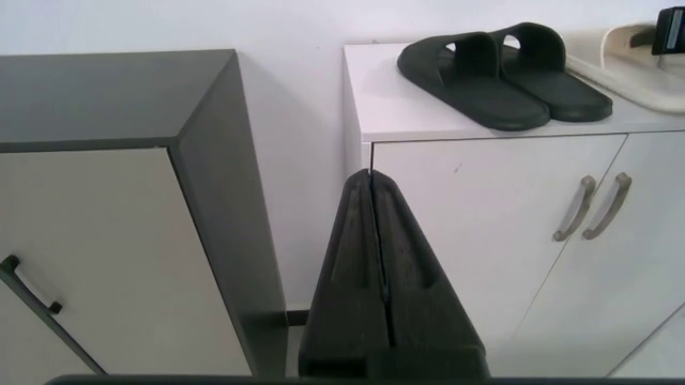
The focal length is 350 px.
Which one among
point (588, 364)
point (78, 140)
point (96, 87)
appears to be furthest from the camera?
point (588, 364)

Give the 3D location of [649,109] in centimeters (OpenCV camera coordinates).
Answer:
(22.1, -6.3, 24.7)

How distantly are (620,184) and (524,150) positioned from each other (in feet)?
0.284

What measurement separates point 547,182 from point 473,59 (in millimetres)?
119

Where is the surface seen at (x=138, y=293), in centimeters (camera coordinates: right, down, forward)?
(-19.5, 9.2, 33.0)

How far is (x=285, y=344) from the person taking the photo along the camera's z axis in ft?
2.202

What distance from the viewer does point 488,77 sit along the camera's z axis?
0.909ft

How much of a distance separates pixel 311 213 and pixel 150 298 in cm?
26.2

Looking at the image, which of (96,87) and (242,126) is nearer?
(96,87)

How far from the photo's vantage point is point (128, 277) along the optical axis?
0.313 m

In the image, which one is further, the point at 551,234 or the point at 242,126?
the point at 242,126

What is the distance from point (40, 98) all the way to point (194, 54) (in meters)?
0.146

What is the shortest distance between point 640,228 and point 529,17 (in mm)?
247

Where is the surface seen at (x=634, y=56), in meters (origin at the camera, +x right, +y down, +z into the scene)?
(0.270, -0.131, 0.317)

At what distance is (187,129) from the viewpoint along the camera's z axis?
0.817 feet

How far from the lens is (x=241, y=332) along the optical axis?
386mm

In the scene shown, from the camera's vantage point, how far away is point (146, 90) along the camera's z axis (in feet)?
0.957

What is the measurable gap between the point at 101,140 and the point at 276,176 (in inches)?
10.87

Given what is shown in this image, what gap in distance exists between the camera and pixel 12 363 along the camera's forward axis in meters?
0.401

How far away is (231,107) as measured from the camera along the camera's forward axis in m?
0.362

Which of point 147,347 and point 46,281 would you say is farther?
point 147,347

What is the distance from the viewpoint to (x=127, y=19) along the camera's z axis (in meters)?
0.361

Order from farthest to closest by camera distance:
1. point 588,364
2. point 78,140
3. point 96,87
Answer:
1. point 588,364
2. point 96,87
3. point 78,140
